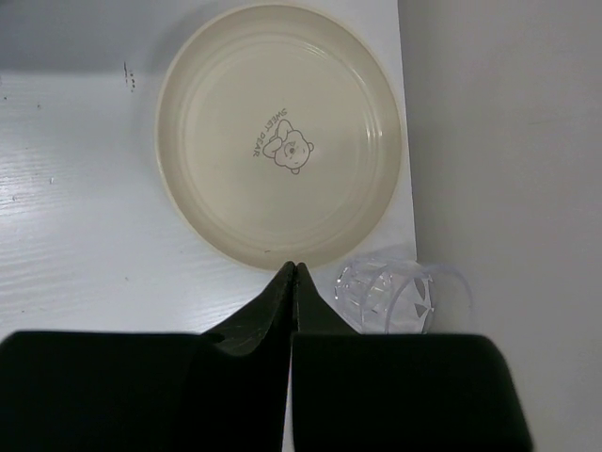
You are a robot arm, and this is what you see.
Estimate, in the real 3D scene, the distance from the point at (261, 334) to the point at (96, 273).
21.7 cm.

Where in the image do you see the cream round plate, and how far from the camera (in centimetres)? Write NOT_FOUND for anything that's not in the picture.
(280, 132), 29.2 cm

